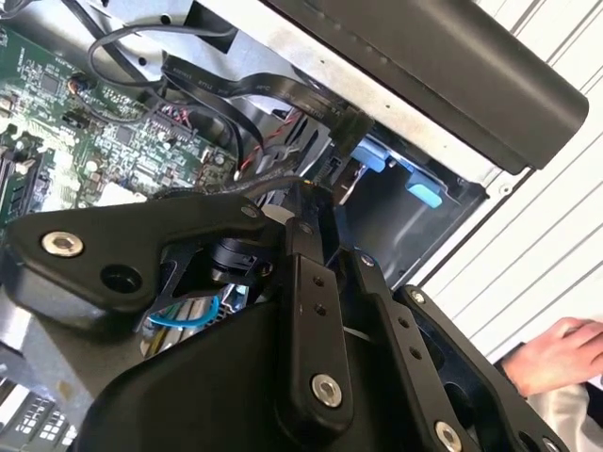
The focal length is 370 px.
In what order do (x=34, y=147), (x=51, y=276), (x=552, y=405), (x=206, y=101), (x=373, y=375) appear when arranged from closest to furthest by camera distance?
(x=51, y=276), (x=373, y=375), (x=206, y=101), (x=34, y=147), (x=552, y=405)

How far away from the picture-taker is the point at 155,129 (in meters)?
0.289

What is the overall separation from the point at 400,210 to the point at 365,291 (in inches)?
4.75

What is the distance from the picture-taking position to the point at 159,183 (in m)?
0.310

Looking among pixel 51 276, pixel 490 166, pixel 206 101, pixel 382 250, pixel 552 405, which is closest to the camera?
pixel 51 276

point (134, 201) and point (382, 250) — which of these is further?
point (134, 201)

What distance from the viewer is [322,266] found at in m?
0.104

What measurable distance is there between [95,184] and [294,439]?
12.12 inches

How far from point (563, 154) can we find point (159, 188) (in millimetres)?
342

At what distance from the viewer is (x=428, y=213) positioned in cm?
19.3

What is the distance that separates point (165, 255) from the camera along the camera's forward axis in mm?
89

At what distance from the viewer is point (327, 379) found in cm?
6.9

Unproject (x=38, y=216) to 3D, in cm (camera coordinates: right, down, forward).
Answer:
(-5.1, -0.2, 7.2)

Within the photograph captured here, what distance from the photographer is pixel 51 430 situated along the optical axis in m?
0.345

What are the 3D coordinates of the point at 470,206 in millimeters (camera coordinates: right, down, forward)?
(74, -8, 161)

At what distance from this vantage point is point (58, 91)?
27.6 centimetres

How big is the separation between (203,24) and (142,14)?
0.031 meters

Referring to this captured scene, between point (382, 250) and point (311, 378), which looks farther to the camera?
point (382, 250)

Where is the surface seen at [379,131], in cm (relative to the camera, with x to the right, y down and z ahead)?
(3.3, -3.9, 15.5)

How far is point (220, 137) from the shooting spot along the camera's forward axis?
0.975ft

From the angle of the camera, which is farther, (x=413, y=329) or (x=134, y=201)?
(x=134, y=201)

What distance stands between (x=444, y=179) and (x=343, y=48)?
0.243 ft

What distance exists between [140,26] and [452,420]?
20.6 centimetres
